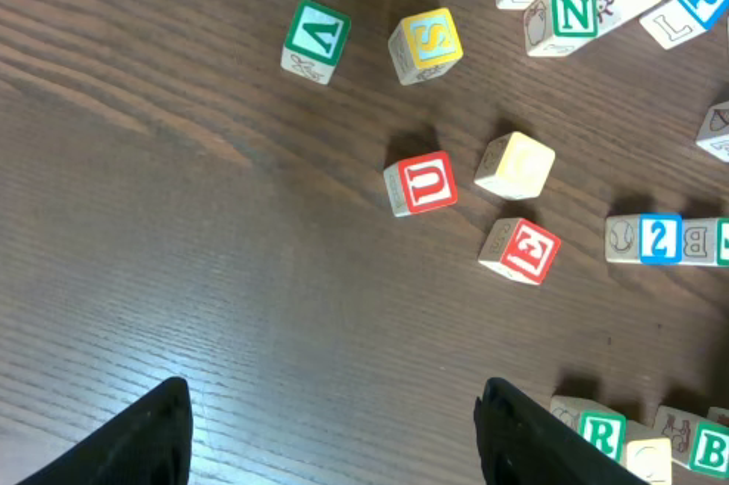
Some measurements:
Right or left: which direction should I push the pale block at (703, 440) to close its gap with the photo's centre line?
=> left
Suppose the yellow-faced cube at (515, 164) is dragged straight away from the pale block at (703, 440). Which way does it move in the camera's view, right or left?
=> left
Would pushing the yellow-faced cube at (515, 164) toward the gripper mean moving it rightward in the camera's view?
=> no
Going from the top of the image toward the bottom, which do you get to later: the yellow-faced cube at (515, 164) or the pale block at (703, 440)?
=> the pale block
